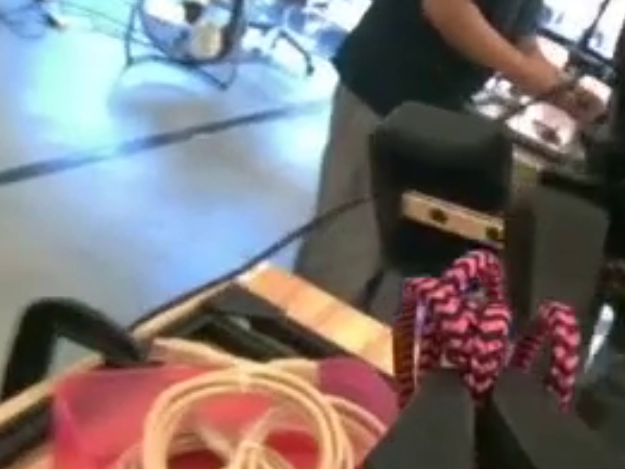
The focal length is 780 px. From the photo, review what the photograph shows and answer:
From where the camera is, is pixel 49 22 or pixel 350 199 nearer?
pixel 350 199

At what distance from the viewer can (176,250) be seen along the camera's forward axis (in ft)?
8.952

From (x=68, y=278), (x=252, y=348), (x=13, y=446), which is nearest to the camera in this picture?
(x=13, y=446)

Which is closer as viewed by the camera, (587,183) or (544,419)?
(544,419)

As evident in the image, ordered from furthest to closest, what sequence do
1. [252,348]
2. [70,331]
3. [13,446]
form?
[252,348], [70,331], [13,446]

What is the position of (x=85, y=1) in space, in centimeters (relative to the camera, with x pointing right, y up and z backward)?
(-131.5, 136.5, -482.6)

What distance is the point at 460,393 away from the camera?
0.305 ft

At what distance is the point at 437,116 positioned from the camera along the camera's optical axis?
0.788 feet

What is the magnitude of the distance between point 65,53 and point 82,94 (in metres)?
0.511

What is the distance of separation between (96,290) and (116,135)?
122.6cm

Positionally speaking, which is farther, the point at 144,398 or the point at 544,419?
the point at 144,398

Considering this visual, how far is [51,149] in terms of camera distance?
3.075 m

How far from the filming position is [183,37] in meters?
4.585

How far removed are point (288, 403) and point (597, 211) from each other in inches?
15.26

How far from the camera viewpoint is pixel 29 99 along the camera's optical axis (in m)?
3.415

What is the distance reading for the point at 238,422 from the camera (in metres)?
0.567

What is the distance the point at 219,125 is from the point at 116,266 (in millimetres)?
1626

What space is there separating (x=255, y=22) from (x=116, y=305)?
122.20 inches

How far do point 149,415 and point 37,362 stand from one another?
0.535ft

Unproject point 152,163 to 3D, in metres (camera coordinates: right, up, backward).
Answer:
(-0.642, 0.283, -3.296)

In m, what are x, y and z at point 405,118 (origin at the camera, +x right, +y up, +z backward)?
(0.029, 0.035, -0.239)

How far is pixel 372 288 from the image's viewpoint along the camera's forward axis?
2.038 meters

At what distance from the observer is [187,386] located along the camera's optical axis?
0.539m
